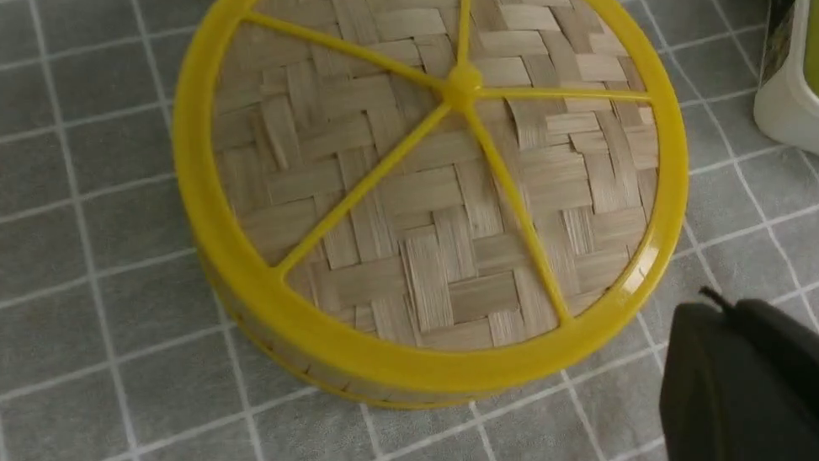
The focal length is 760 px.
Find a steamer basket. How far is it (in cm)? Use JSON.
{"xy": [430, 154], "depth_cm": 30.9}
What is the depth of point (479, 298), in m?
0.293
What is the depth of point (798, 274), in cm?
42.4
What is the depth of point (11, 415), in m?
0.324
